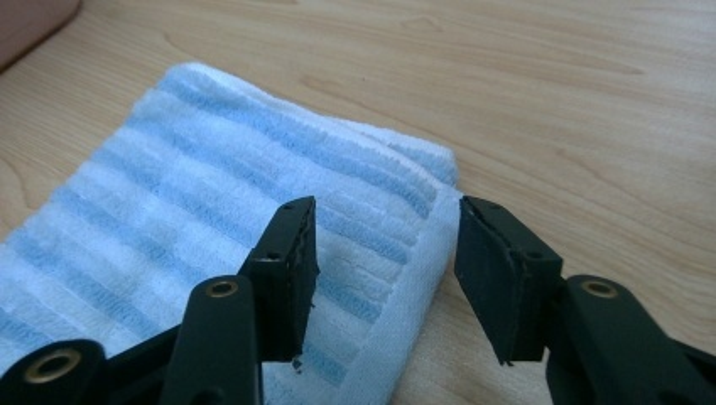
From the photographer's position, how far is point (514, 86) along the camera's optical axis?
6.33 inches

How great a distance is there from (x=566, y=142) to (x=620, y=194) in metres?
0.027

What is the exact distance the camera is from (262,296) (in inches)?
2.71

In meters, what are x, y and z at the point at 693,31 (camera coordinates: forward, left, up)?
(0.169, -0.155, 0.079)

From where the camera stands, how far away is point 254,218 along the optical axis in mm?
118

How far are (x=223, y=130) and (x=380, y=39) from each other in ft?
0.317

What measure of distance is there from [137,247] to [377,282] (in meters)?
0.076

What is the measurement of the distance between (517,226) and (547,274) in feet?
0.046

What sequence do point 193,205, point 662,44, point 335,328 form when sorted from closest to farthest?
1. point 335,328
2. point 193,205
3. point 662,44

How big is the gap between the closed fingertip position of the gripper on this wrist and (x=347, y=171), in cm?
2.2

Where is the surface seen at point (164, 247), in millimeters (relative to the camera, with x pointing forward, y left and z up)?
(114, 60, -14)

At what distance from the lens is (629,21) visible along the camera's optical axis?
17.6 cm

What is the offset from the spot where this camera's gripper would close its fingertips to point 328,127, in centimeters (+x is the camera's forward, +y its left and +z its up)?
(1.6, 1.9, 3.3)

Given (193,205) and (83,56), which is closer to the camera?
(193,205)

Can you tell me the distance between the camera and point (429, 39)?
180mm

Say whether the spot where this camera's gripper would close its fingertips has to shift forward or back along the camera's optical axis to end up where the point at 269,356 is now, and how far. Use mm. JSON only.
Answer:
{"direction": "back", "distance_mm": 40}

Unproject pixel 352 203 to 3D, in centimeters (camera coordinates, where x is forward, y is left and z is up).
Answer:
(11.5, 0.2, 0.0)

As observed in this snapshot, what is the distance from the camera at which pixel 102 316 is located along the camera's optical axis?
0.343 ft

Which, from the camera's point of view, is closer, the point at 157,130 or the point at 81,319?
the point at 81,319

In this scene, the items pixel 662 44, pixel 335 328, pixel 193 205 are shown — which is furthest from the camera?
pixel 662 44

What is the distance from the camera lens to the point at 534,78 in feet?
0.531

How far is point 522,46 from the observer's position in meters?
0.173

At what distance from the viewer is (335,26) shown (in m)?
0.192

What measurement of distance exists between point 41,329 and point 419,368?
10.8 centimetres

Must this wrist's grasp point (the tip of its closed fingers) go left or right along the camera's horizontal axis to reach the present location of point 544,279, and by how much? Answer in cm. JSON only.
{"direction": "right", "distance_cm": 2.6}

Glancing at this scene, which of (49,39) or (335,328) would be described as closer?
(335,328)

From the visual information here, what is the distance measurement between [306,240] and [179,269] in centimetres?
5.2
